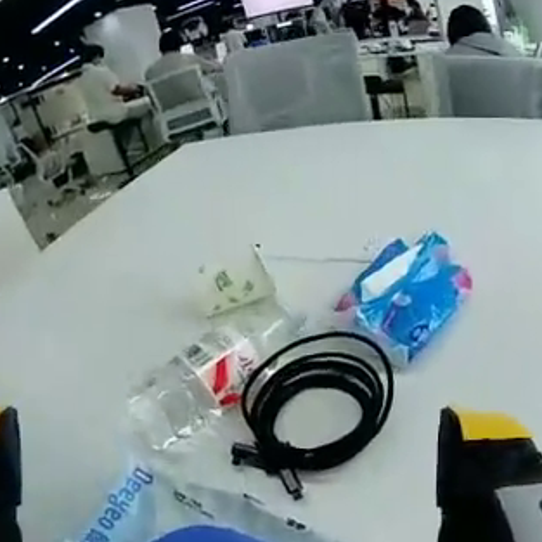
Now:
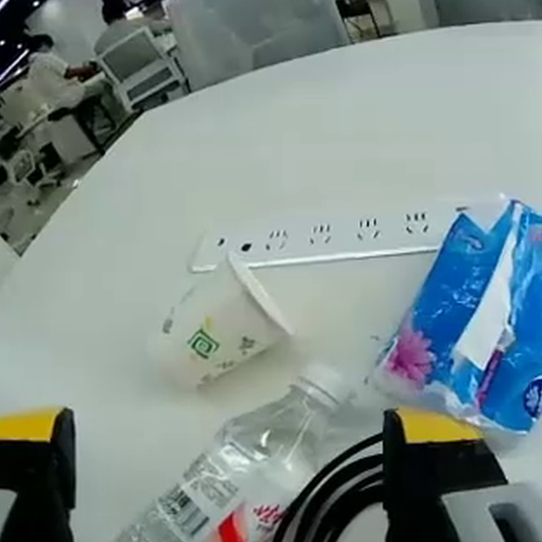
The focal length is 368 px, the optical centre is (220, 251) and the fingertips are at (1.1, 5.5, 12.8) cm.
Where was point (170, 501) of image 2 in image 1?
[189, 350]
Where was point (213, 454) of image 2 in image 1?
[219, 329]
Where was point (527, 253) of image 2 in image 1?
[429, 258]
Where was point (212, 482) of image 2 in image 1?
[217, 340]
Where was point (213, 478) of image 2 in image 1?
[218, 339]
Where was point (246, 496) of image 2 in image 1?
[236, 349]
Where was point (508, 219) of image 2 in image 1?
[421, 238]
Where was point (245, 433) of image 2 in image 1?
[238, 325]
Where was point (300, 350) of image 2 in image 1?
[279, 303]
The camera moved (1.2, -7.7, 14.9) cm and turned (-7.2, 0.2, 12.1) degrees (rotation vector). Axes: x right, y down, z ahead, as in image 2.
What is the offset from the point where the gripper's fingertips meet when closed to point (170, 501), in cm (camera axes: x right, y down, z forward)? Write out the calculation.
Match in image 1: (189, 350)
Lens distortion: too large to triangulate
Depth by eye ≈ 15.7 cm
Right of the camera ≈ -2.6 cm
Down from the camera ≈ 13.0 cm
From the fingertips = (right, down, depth) − fingertips = (-2.6, 13.0, 15.7) − (1.1, 5.5, 12.8) = (-3.7, 7.5, 2.9) cm
Would closing now pinch that exact spot? no
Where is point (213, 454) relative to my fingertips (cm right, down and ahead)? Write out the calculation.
Match in image 1: (219, 329)
Lens distortion: too large to triangulate
Depth by eye ≈ 16.8 cm
Right of the camera ≈ -0.4 cm
Down from the camera ≈ 10.4 cm
From the fingertips = (right, down, depth) − fingertips = (-0.4, 10.4, 16.8) − (1.1, 5.5, 12.8) = (-1.5, 4.9, 4.0) cm
Would closing now pinch that exact spot? no
